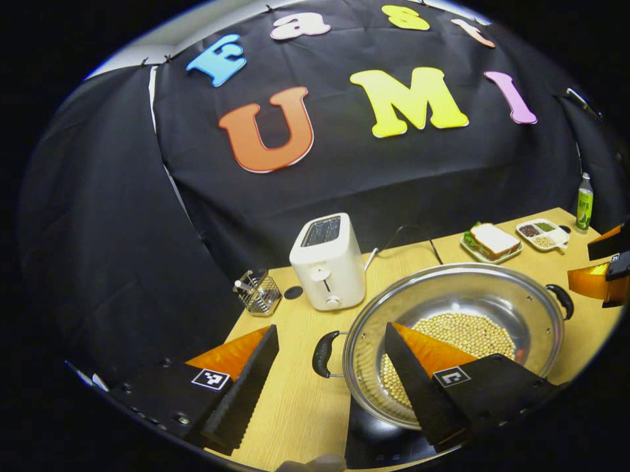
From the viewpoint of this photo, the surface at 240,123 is 54 centimetres away.
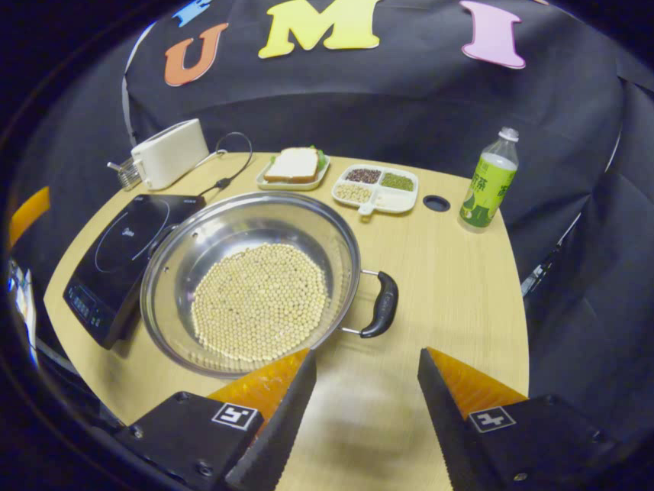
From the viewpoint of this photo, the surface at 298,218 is 34 centimetres away.
